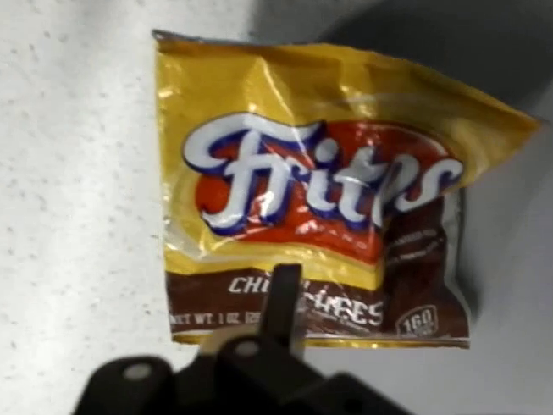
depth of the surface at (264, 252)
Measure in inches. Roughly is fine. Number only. 9
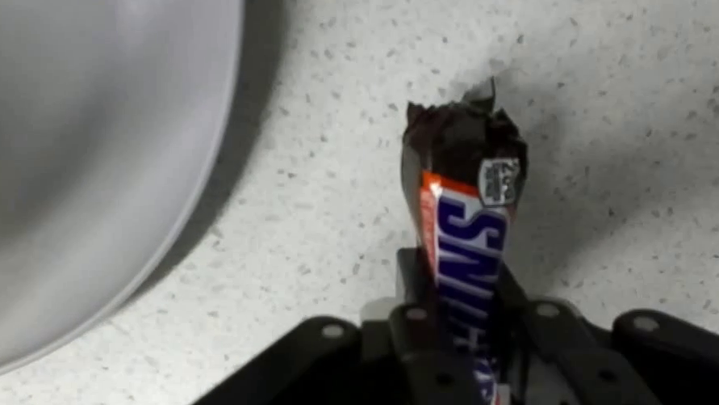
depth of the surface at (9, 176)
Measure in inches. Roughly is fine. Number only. 7
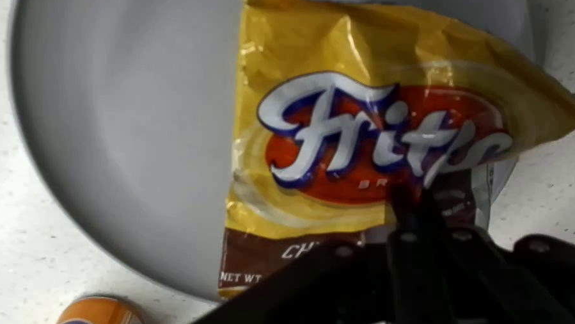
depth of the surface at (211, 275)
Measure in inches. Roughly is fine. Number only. 12
